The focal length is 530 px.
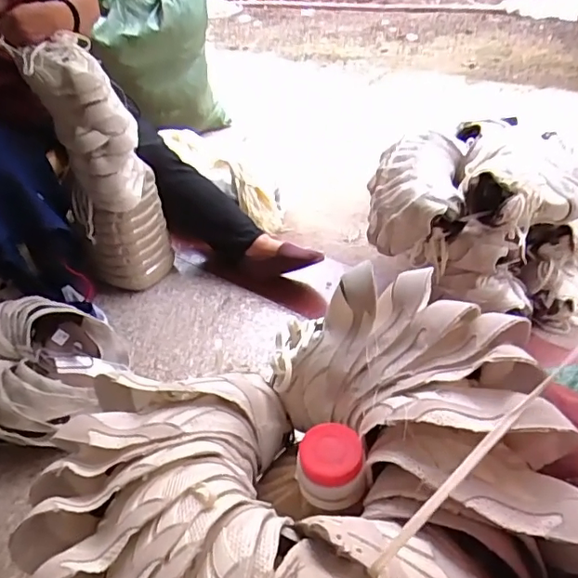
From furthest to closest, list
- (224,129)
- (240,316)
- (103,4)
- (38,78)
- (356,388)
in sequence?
(224,129), (103,4), (240,316), (38,78), (356,388)

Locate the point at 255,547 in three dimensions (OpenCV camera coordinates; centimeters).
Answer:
(-2.5, 19.3, 39.6)

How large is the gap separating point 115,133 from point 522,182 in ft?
2.71

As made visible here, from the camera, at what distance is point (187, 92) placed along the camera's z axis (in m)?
2.22

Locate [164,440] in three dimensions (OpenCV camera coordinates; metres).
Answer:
(-0.121, 0.148, 0.518)

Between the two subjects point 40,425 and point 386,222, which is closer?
point 40,425

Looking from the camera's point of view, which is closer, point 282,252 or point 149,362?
point 149,362

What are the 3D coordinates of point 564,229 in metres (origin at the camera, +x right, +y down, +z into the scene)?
(0.555, -0.119, 1.070)

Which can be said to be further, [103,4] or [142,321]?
[103,4]

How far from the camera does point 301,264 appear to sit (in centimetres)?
130.2

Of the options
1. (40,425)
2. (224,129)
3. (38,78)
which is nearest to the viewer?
(40,425)

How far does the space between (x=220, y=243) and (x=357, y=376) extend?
967mm

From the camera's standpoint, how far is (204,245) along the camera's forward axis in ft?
5.02

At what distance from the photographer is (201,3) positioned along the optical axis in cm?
205.4

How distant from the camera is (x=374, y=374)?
518 mm

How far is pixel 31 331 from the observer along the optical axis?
3.628 ft

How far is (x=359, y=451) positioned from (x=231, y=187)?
1.13 meters

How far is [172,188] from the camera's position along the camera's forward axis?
1356 mm

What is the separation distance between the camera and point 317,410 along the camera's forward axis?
1.832ft

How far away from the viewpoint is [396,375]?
1.637ft

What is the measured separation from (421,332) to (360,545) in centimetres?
20.3

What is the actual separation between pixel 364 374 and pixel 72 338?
822mm

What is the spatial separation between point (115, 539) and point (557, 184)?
96.9cm
